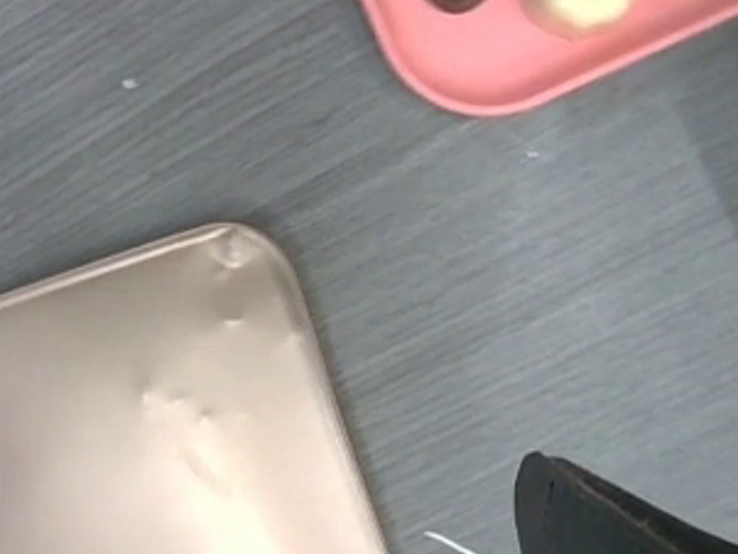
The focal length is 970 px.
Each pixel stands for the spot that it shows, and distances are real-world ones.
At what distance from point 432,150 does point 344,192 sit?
0.099 ft

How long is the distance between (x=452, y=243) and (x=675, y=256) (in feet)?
0.223

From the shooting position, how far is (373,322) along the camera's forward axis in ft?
1.030

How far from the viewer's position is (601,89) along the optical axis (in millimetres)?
304

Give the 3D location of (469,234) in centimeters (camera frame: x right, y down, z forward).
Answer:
(3.1, -1.3, 31.0)

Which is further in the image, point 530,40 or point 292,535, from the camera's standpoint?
point 292,535

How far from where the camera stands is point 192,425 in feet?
1.042

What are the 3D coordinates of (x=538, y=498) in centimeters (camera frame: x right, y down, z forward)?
(2.4, 3.2, 14.0)

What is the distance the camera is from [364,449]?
12.58 inches

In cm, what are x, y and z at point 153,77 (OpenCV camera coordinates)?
(-6.9, -6.3, 30.5)

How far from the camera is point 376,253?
1.021ft

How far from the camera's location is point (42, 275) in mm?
314

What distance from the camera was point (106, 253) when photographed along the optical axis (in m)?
0.313

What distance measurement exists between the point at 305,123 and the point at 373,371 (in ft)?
0.270

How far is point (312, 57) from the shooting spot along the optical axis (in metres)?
0.304

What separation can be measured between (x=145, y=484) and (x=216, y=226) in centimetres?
9.3

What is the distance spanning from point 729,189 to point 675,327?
44 millimetres

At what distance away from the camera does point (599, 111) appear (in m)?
0.305

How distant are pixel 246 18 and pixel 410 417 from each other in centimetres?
13.7
